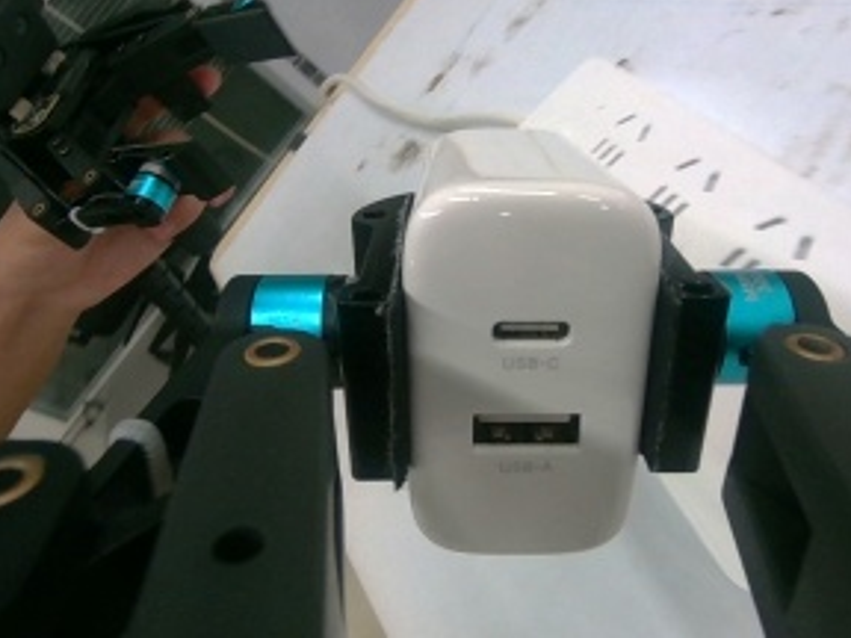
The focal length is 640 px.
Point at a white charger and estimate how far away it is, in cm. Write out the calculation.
Pixel: (530, 240)
Opposite edges: (409, 341), (648, 341)
Size in the image = 648 - 409 = 239 px
Actual size ≈ 3.3 cm
Depth = focal length * actual size / size in the image = 640 * 3.3 / 239 = 8.8 cm
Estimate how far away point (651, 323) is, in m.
0.088
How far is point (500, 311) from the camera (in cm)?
8.5
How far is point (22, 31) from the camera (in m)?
0.265
